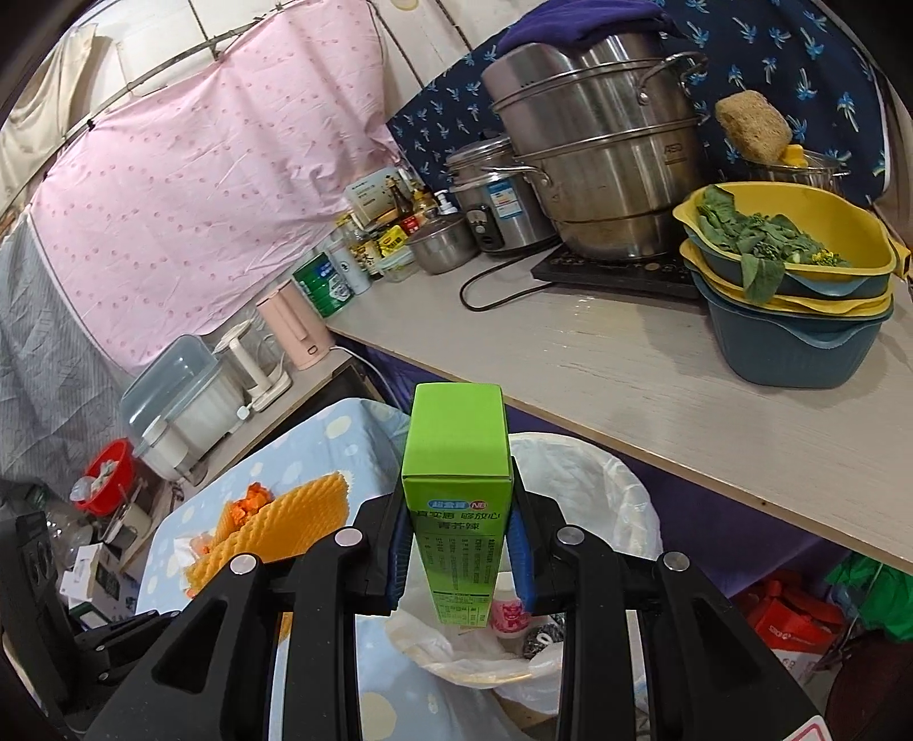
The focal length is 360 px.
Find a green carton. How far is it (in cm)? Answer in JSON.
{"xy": [456, 479], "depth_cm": 8.9}
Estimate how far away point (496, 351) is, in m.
0.480
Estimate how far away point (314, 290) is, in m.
1.010
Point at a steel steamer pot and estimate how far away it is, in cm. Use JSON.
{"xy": [600, 153], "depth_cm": 31.9}
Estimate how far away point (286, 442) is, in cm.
60.9
